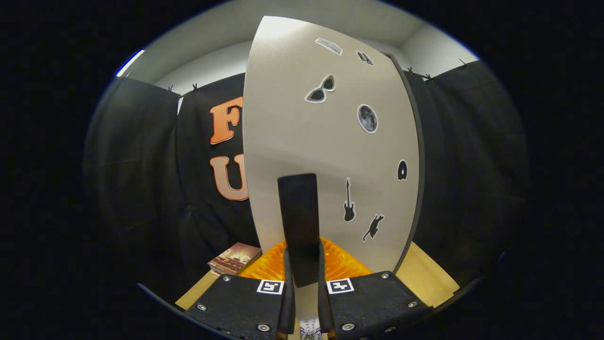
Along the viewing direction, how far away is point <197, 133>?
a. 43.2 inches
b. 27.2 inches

b

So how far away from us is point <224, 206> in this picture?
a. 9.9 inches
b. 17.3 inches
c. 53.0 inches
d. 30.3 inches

d

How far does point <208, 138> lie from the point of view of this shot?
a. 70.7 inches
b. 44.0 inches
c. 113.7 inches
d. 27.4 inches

d

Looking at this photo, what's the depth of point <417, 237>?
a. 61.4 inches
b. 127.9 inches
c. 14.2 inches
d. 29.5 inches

d

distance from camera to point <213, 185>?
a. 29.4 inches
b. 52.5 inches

a

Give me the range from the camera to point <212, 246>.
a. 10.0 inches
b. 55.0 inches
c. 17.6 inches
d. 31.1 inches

d

